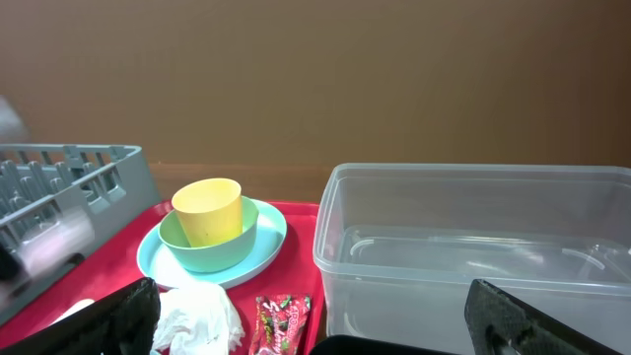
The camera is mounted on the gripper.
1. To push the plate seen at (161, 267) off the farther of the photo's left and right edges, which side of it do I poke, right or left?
left
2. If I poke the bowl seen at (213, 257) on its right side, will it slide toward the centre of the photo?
no
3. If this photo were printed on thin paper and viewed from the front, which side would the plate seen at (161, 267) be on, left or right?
left
